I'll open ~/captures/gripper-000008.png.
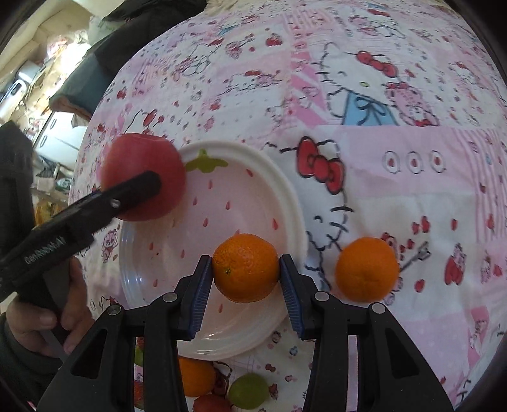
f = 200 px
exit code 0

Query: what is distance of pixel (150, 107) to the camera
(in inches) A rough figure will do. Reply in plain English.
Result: Maybe 11in.
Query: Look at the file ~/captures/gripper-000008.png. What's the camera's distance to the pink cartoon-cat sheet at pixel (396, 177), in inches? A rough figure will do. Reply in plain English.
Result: Its depth is about 4in.
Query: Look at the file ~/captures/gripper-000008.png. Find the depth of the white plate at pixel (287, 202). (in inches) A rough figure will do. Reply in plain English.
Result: The depth is 5in.
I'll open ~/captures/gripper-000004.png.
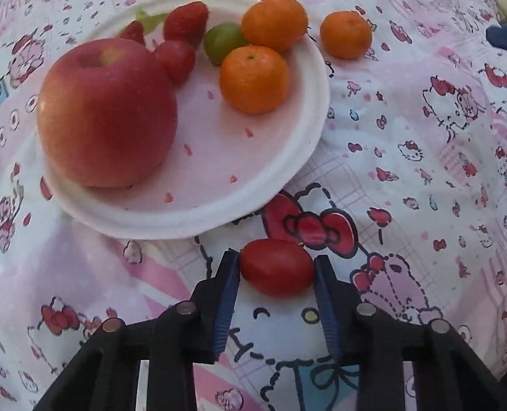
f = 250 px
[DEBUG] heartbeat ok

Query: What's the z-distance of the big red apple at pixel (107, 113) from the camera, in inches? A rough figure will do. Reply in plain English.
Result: It's 3in away.
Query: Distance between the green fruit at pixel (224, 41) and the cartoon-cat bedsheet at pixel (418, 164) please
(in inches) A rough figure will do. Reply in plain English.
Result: Just about 6in.
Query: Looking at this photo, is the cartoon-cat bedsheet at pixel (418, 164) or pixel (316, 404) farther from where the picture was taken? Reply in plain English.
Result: The cartoon-cat bedsheet at pixel (418, 164) is more distant.
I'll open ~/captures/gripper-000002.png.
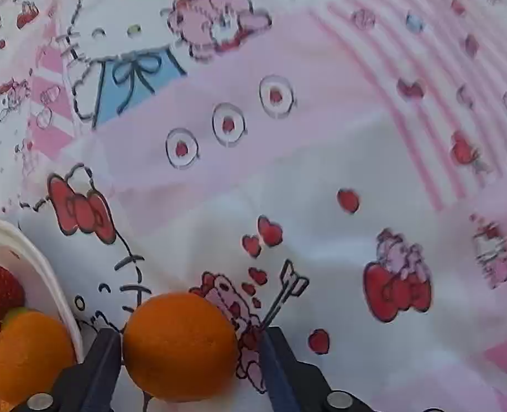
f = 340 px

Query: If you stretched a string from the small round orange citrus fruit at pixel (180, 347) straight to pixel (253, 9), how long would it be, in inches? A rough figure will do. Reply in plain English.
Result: About 6in apart.
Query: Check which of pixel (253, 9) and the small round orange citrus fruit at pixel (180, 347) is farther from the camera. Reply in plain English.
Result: Pixel (253, 9), it's more distant.
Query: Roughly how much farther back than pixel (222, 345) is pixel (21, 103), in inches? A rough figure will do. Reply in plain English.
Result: Pixel (21, 103) sits 3in further back.
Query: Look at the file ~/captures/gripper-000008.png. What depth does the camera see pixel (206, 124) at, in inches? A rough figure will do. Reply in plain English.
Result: That's 8in.
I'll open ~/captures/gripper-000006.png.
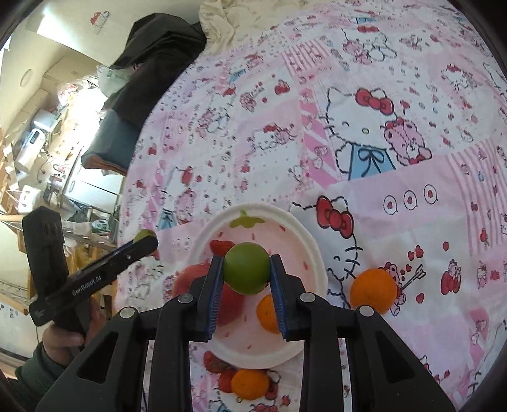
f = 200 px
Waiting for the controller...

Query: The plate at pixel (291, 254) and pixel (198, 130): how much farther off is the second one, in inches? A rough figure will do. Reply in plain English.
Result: Looks like 7in.
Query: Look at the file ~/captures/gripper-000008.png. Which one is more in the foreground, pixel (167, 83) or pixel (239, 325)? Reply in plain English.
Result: The closer one is pixel (239, 325).
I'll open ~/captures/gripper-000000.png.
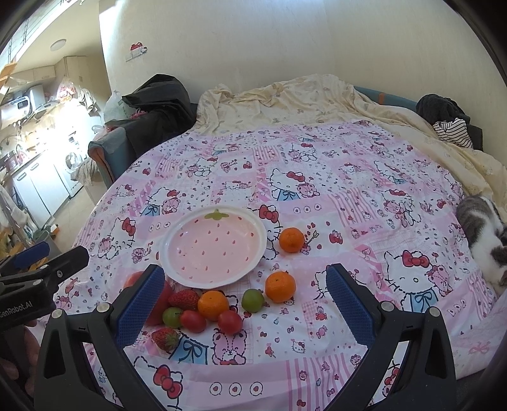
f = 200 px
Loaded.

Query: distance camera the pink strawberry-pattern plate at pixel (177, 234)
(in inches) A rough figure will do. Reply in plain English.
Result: Depth: 15in.
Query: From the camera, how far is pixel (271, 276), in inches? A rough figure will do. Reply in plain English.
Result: Its depth is about 10in.
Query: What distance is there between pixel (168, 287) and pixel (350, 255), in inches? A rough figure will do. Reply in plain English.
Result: The distance is about 12in.
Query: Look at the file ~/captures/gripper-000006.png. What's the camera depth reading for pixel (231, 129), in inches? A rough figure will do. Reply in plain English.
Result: I'd estimate 13in.
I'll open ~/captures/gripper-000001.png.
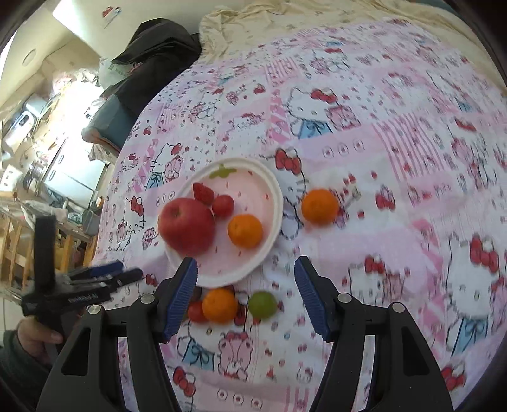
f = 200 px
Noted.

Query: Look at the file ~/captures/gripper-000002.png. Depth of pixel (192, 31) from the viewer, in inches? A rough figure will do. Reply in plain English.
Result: The camera is 6in from pixel (192, 31).
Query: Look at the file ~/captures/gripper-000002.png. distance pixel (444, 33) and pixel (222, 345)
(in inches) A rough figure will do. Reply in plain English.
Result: That's roughly 6in.
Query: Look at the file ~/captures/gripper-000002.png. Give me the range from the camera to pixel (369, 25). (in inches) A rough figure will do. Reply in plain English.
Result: It's roughly 5in from the lens.
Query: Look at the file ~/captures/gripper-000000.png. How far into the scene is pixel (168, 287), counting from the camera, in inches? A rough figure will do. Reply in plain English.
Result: Roughly 11in.
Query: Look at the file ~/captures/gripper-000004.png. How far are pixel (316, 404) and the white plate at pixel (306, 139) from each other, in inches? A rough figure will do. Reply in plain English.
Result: Around 6in, point to point.
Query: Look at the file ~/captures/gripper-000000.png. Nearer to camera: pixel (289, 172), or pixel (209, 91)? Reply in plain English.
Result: That's pixel (289, 172).
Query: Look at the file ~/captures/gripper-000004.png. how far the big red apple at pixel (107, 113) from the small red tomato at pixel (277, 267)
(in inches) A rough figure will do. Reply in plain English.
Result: They're about 4in apart.
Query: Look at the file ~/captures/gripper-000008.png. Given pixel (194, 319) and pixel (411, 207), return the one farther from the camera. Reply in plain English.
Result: It would be pixel (411, 207).
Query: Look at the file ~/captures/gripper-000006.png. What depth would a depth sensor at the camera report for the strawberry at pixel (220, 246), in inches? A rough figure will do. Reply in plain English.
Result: The depth is 9in.
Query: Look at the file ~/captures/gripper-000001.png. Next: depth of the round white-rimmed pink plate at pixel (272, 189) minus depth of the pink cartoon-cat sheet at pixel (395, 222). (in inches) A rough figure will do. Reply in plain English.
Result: Around 3in deeper.
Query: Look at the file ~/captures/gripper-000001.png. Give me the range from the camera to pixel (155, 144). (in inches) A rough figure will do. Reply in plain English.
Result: It's about 18in away.
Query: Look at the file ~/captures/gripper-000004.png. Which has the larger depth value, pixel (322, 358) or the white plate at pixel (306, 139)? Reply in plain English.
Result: The white plate at pixel (306, 139) is further.
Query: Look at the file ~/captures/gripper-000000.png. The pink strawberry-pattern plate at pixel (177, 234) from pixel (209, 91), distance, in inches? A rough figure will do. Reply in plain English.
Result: Looks like 53in.
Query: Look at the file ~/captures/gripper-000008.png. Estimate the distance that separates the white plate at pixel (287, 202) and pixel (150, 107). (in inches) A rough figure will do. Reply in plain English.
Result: Best guess: 12in.
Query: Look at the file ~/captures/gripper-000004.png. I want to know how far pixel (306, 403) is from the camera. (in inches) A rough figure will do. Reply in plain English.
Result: It's roughly 4in from the lens.
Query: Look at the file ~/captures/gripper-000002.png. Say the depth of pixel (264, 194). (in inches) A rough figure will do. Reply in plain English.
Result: Its depth is about 5in.
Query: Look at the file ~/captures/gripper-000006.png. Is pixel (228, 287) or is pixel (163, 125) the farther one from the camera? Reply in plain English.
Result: It would be pixel (163, 125).
